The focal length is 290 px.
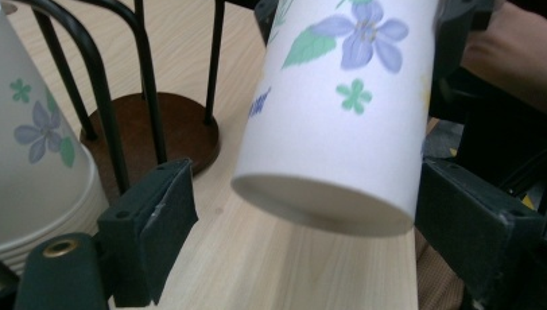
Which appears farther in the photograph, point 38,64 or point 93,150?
point 38,64

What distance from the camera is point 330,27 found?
7.5cm

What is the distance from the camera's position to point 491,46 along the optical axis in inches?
8.71

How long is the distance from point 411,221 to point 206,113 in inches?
8.18

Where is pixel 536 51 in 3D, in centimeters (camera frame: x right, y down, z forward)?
(19.8, -7.8, 21.8)

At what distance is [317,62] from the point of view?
73 mm

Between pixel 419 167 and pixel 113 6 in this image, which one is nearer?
pixel 419 167

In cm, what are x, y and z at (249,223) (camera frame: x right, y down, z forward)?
(-1.7, 4.9, 21.2)

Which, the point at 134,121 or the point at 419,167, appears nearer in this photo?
the point at 419,167

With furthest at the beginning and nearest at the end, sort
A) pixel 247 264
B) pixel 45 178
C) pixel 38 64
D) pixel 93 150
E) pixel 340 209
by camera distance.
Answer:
pixel 38 64 > pixel 93 150 > pixel 247 264 > pixel 45 178 > pixel 340 209

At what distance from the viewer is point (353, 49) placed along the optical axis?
0.238ft

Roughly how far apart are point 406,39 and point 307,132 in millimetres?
38

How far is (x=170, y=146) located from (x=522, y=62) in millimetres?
282

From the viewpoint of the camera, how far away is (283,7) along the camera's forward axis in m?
0.089

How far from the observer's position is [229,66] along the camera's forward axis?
35.8 cm

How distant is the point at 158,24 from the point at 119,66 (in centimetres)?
11.8

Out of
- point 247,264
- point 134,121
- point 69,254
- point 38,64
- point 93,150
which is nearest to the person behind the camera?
point 69,254

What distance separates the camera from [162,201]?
75 mm

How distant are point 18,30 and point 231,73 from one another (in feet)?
0.783

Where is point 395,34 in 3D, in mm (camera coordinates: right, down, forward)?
(32, -31, 75)

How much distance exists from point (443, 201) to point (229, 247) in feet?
0.488

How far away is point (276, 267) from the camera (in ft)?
0.633

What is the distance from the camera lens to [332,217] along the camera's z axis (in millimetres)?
89
